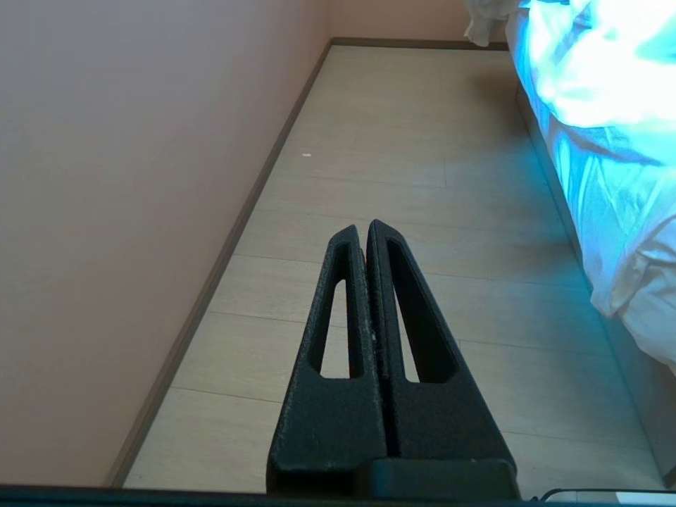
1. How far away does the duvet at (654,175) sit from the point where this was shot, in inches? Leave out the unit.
20
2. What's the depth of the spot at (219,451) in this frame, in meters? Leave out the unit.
0.79
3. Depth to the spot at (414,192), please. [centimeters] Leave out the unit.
142
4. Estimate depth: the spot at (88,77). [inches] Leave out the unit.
24
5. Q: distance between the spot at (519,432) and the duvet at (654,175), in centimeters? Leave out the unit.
51
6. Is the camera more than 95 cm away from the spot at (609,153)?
No.
